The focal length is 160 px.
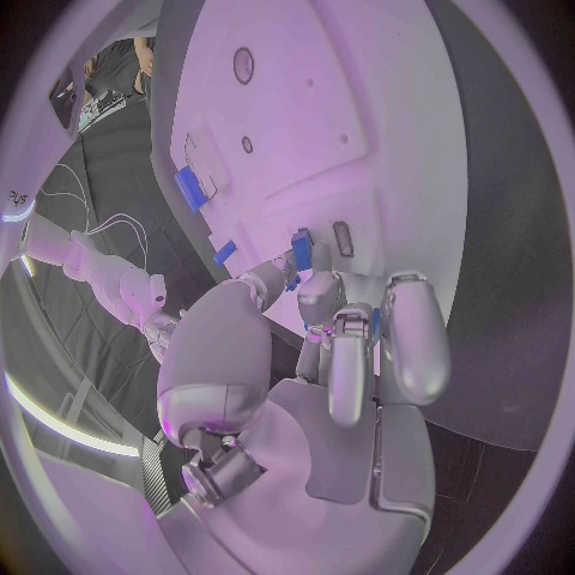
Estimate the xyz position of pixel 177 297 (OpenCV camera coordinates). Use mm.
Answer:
(-805, 43, 1002)

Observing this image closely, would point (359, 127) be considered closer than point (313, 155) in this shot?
Yes

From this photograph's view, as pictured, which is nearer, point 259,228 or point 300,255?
point 300,255

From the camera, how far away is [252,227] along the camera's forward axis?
0.197 m

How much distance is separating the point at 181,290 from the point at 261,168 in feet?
3.869

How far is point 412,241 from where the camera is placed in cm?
8.0

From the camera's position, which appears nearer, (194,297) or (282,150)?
(282,150)

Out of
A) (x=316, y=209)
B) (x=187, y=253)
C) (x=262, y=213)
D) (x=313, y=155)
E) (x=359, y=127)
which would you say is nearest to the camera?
(x=359, y=127)

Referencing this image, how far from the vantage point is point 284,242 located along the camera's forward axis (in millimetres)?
165

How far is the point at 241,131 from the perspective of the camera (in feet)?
0.348

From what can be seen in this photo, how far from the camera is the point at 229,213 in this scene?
218 mm

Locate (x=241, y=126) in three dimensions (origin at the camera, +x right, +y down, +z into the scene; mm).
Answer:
(-39, -108, 103)

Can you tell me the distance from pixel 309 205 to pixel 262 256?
12.6 cm

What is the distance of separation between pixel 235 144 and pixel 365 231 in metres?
0.128

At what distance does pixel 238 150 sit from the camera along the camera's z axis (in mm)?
122

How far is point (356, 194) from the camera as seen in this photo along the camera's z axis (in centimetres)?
8.4

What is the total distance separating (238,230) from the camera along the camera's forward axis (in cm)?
21.3

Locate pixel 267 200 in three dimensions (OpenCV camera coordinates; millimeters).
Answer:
(-21, -71, 148)

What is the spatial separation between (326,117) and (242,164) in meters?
0.096

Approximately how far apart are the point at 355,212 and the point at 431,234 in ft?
0.158

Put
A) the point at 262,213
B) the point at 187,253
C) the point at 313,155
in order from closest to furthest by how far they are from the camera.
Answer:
the point at 313,155
the point at 262,213
the point at 187,253

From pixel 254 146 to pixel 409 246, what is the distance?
0.418 ft

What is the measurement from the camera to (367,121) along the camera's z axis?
0.059m
